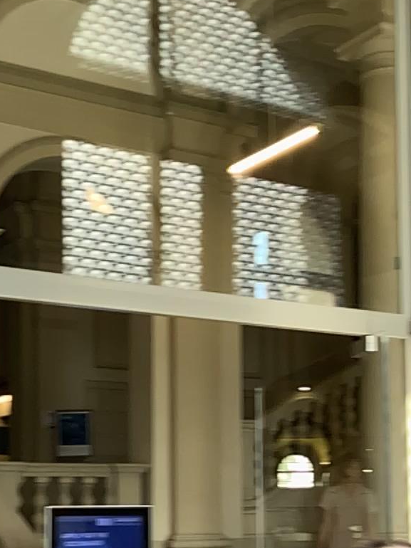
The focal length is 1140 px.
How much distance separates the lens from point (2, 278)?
3.14 m

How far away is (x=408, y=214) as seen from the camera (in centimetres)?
383

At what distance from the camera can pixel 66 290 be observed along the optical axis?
316cm

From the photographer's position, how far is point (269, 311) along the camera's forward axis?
362 centimetres
